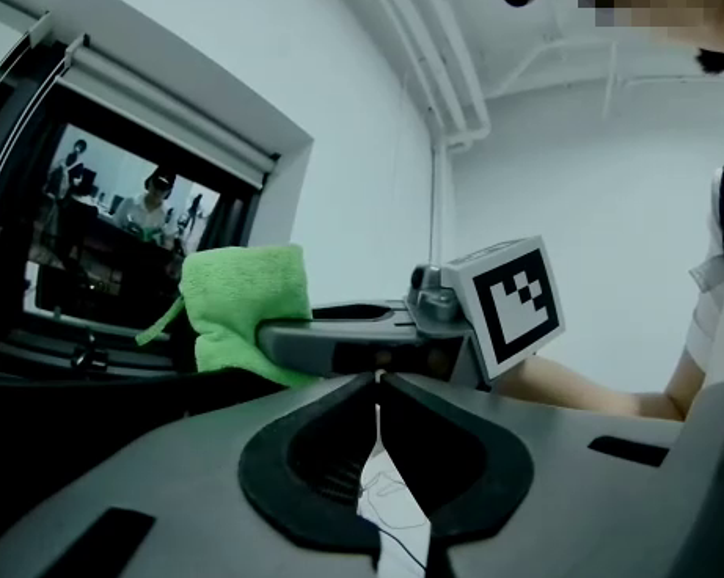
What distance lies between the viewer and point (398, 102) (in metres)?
1.168

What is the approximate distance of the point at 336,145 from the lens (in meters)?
0.733

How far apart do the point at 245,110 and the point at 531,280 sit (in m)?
0.773

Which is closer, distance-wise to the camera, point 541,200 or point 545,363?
point 545,363

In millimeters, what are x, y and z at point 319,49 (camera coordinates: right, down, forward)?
(-175, -898, 630)

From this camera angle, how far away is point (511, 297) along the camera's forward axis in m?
0.119

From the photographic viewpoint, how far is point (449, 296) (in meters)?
0.143

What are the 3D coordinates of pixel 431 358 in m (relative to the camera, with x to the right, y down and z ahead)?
(0.041, 0.043, 0.138)

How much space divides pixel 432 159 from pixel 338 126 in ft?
3.824

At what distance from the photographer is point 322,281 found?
697 millimetres

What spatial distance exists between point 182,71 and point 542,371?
0.865m

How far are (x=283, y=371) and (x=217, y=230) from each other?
817 mm

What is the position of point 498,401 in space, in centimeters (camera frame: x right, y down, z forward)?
(4.7, 4.1, 7.4)

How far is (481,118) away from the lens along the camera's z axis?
53.76 inches

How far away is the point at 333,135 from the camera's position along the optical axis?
28.36 inches

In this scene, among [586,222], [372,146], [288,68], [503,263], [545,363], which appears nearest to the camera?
[503,263]

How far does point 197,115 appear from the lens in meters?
0.497

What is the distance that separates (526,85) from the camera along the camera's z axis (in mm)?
1338

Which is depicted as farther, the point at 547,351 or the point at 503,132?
the point at 503,132

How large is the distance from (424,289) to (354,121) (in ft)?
3.067

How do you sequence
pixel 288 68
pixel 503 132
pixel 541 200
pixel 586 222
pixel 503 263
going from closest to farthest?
pixel 503 263 → pixel 288 68 → pixel 586 222 → pixel 541 200 → pixel 503 132

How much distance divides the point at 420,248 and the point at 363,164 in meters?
0.641

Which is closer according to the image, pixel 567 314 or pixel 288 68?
pixel 288 68
